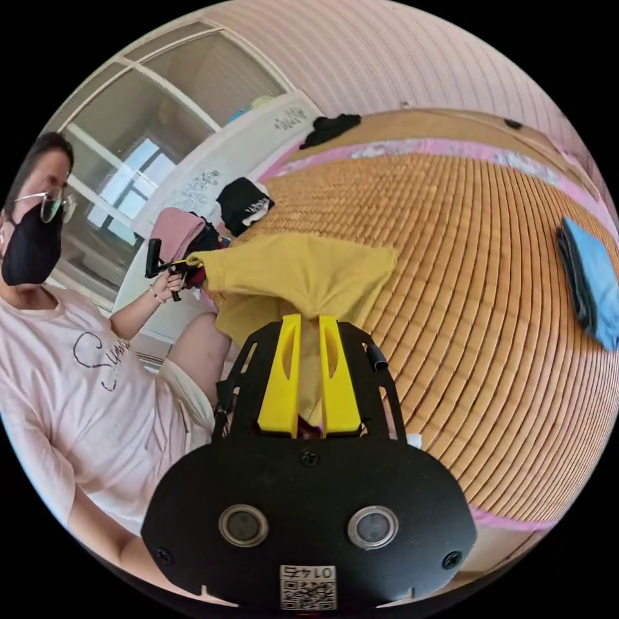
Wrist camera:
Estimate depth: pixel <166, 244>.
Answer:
64.6 centimetres
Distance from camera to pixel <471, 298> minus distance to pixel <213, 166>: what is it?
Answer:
-70.6 centimetres
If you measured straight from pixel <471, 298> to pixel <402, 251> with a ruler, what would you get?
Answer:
16.4 centimetres
